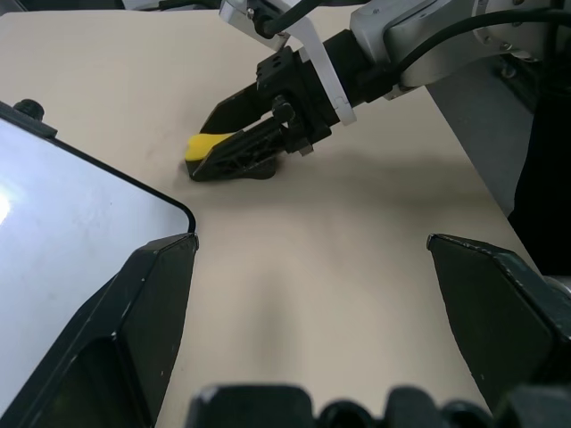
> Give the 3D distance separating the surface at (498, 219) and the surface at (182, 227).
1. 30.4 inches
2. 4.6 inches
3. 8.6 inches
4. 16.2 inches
3
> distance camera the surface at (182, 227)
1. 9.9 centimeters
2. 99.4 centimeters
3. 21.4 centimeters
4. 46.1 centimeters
3
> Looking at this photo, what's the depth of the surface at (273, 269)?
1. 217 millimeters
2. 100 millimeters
1
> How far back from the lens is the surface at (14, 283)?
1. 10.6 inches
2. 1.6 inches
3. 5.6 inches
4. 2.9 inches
3
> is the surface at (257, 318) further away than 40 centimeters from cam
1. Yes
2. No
2
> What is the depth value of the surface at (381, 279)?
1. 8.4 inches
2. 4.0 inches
1
